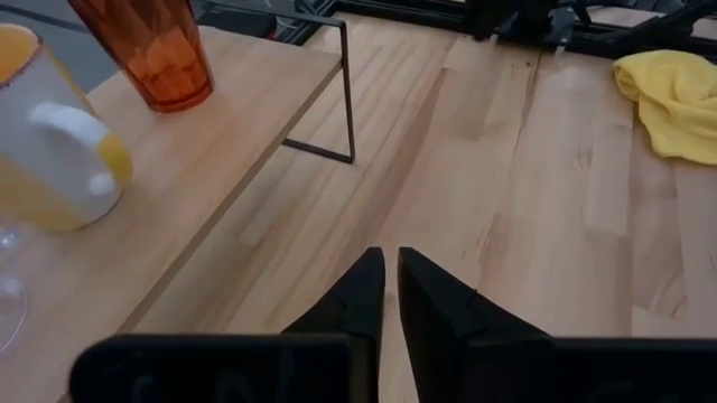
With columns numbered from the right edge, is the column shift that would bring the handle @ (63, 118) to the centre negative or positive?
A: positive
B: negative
B
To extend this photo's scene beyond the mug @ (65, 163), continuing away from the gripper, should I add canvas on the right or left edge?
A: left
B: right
A
